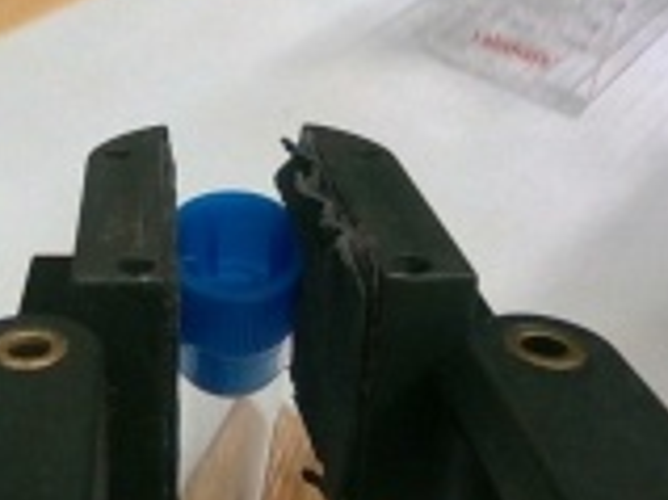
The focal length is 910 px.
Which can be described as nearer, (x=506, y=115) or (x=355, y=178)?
(x=355, y=178)

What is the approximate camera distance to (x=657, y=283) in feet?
1.16

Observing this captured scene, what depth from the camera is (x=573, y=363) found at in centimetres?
7.7

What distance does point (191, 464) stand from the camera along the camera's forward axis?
101mm

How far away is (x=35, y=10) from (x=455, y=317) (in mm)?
464

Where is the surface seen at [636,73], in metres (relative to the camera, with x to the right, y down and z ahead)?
(0.139, -0.084, 0.461)

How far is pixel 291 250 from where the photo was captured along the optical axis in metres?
0.10

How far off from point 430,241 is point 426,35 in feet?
1.30

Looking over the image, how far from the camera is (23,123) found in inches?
14.84

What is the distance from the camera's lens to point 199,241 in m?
0.09

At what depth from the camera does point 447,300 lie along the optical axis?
79 millimetres

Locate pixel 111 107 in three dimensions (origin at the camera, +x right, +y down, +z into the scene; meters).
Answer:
(-0.099, -0.063, 0.393)

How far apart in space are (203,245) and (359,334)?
22mm

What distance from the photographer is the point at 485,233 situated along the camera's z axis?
14.25 inches

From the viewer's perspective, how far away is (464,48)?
451mm

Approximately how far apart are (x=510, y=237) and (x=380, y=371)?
0.29m

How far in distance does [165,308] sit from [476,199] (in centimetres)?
30.7

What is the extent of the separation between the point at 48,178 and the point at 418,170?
15.0 centimetres

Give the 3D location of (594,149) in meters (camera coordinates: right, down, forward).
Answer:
(0.106, -0.043, 0.410)
